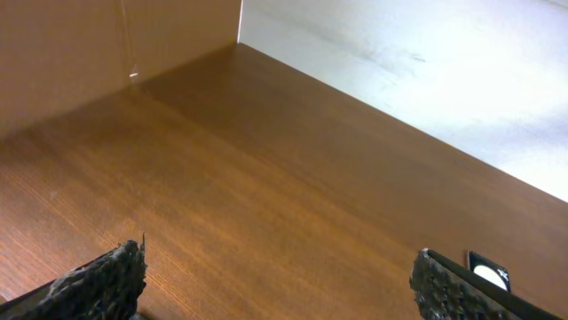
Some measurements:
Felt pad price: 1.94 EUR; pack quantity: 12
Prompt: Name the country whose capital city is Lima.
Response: Lima is the capital of Peru.

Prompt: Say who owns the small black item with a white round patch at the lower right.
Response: The photo doesn't show who owns that item, so I can't tell.

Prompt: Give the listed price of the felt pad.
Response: 1.94 EUR

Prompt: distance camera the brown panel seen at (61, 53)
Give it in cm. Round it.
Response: about 48 cm

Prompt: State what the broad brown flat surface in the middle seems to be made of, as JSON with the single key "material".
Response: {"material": "wood"}

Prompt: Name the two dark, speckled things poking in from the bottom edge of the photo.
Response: Gripper fingers

